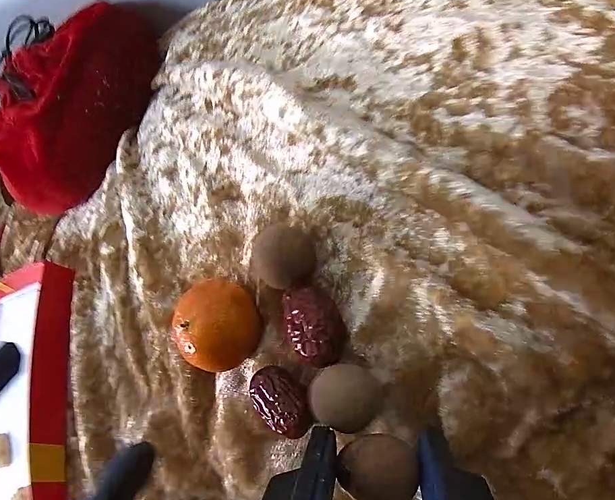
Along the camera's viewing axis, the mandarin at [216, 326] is 14.5 centimeters out.
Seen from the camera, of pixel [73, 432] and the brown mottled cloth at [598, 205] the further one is pixel [73, 432].
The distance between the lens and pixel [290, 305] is 13.8 centimeters.
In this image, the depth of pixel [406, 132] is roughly 13.7 centimeters.
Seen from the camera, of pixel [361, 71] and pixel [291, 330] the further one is pixel [361, 71].
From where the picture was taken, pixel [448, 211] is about 10.7 centimeters away.
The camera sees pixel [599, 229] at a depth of 9.3 centimeters.
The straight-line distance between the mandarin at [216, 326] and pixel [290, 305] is 2.9 centimeters.
